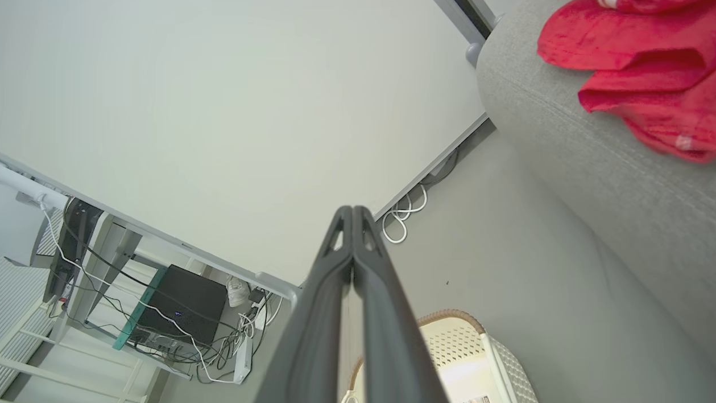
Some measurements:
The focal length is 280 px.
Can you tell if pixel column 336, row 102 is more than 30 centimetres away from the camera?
yes
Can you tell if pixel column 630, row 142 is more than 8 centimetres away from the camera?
yes
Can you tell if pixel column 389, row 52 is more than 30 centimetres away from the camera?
yes
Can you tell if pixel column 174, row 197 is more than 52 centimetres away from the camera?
yes
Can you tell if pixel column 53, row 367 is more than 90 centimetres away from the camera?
yes
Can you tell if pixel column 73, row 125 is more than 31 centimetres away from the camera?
yes
